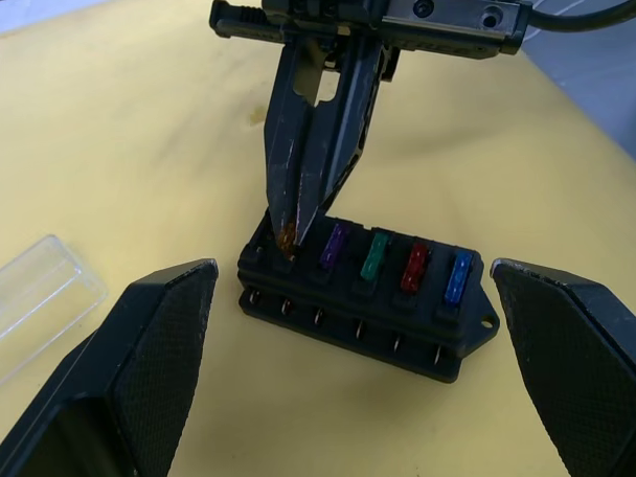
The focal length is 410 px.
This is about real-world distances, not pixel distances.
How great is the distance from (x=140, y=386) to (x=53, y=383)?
12mm

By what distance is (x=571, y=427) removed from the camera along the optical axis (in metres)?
0.071

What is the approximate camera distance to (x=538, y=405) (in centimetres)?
8.2

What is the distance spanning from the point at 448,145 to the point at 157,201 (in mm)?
166

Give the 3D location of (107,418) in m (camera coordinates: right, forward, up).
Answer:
(-0.029, 0.057, -0.025)

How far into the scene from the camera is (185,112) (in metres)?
0.281

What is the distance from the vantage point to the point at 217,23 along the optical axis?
0.547ft

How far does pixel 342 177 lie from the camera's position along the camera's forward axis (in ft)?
0.495

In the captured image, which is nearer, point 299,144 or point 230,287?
point 299,144

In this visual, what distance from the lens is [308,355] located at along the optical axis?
0.560 feet

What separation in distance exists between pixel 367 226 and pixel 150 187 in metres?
0.134

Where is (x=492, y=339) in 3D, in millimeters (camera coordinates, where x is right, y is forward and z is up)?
(69, 163, -40)

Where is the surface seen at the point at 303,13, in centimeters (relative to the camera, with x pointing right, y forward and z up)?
(-0.5, 13.2, 7.3)

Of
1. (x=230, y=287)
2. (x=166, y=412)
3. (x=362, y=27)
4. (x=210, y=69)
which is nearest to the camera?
(x=166, y=412)

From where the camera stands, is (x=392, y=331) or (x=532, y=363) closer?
(x=532, y=363)

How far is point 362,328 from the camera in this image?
6.33 inches

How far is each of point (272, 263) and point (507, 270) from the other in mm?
92

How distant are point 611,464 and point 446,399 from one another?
94 mm

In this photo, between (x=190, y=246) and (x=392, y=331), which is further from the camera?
(x=190, y=246)

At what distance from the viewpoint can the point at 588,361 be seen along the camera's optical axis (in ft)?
0.220

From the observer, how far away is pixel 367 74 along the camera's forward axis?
0.137m

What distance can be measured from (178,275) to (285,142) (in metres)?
0.075

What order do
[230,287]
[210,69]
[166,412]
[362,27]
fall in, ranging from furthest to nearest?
[210,69], [230,287], [362,27], [166,412]
